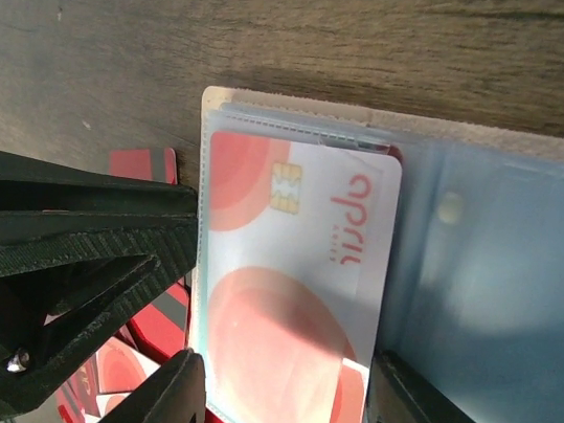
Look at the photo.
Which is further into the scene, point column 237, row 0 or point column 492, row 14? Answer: point column 237, row 0
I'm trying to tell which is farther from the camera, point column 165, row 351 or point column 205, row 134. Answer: point column 165, row 351
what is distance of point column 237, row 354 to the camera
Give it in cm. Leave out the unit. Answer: 11.5
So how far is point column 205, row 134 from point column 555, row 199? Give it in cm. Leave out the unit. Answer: 8.3
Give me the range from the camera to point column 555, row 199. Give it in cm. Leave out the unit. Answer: 7.0
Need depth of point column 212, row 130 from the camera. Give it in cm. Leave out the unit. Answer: 11.2
